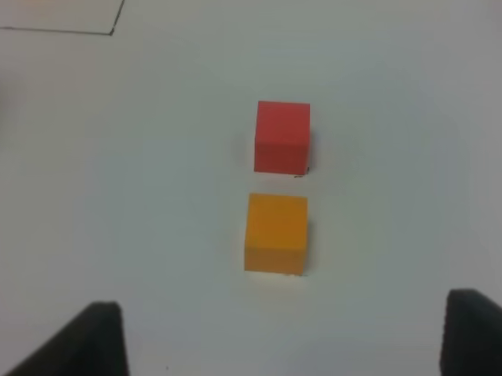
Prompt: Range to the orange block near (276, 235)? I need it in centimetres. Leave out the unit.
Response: 36.5

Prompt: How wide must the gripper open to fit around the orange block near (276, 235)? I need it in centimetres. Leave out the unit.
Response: 4.0

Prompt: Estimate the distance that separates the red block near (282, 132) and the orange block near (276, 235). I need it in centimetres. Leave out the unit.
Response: 8.7

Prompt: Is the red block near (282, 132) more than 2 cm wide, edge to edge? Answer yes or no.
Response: yes

